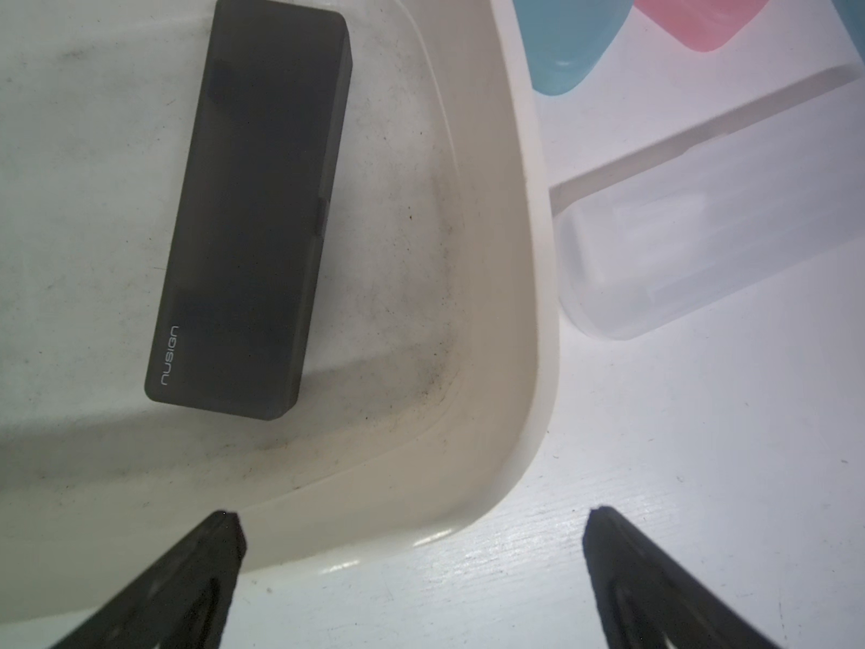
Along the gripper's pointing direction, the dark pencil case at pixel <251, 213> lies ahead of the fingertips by 117 millimetres.
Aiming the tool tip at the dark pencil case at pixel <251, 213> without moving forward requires 80 millimetres left and 52 millimetres up.
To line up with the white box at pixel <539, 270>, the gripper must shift right.
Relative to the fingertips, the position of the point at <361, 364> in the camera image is higher.
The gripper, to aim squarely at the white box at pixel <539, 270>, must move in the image up.
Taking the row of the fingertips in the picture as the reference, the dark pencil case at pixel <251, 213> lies above it.
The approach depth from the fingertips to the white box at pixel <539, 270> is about 59 millimetres.
